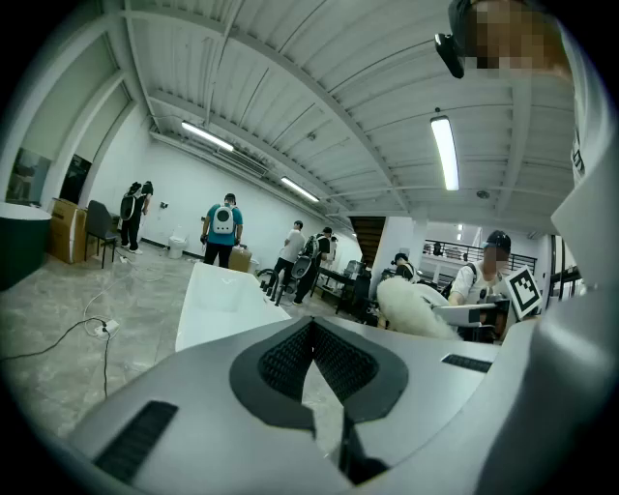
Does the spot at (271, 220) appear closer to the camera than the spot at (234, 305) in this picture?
nope
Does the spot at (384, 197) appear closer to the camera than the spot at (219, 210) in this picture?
nope
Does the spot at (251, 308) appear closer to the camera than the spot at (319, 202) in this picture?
yep
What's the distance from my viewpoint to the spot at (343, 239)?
The camera is 19 ft from the spot at (343, 239).
